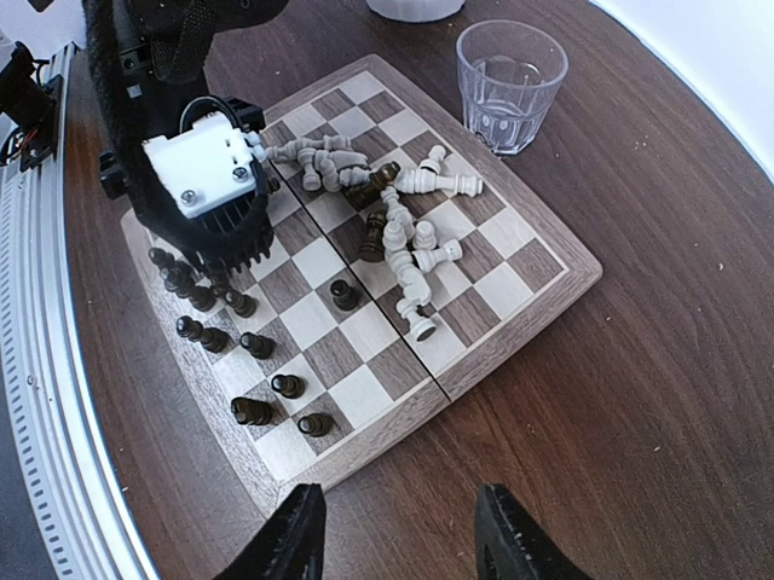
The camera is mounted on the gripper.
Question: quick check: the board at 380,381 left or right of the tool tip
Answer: left

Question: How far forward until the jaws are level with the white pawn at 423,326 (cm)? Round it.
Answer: 15

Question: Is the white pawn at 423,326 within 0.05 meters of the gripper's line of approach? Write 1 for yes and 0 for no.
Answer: 1

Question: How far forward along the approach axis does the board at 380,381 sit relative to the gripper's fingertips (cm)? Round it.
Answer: 14

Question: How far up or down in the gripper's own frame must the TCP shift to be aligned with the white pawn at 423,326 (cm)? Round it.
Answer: down 3

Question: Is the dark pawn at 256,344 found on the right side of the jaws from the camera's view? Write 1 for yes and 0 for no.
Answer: 0

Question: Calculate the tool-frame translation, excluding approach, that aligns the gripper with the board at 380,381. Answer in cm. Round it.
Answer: left 1, then down 7

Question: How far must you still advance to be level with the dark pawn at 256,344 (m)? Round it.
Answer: 0.15

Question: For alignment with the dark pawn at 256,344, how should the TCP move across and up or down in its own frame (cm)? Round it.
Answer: left 9, then down 5

